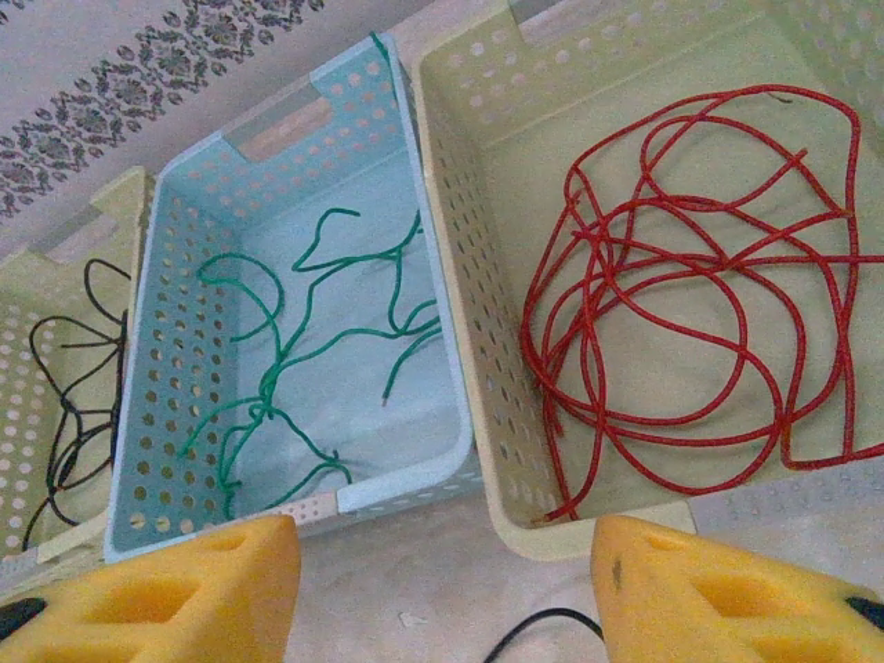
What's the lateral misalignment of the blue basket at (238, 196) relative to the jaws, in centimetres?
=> Just about 16.2 centimetres left.
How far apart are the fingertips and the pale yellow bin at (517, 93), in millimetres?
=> It measures 324 millimetres.
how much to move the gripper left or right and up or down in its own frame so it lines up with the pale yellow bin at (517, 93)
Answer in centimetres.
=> The gripper should go 4.9 centimetres right and 6.2 centimetres up.
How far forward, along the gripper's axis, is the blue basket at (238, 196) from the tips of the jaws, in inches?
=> 14.5 inches ahead.
